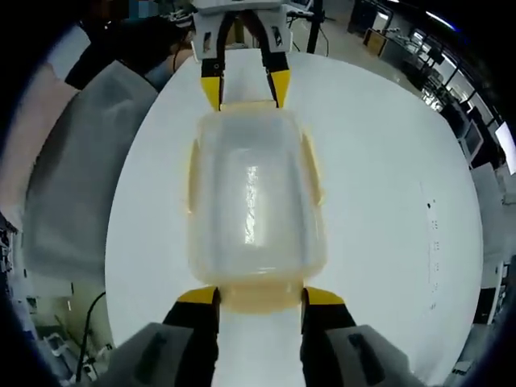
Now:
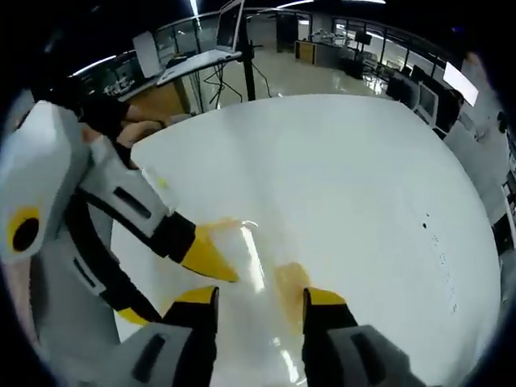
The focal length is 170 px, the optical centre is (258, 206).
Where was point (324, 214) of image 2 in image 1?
[347, 144]
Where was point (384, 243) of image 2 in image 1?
[392, 194]
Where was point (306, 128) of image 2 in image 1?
[352, 87]
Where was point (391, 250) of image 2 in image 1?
[395, 203]
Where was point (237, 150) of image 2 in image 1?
hidden
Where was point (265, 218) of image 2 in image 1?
[297, 127]
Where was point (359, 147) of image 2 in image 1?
[392, 121]
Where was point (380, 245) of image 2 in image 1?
[388, 193]
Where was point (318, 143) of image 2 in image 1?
[358, 101]
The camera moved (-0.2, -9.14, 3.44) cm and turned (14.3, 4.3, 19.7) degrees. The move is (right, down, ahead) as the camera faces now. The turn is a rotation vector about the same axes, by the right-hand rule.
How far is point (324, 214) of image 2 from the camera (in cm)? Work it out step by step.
In image 1: (347, 144)
Lens distortion: too large to triangulate
Depth ≈ 23.9 cm
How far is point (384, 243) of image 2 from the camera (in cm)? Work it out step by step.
In image 1: (392, 194)
Lens distortion: too large to triangulate
Depth ≈ 20.6 cm
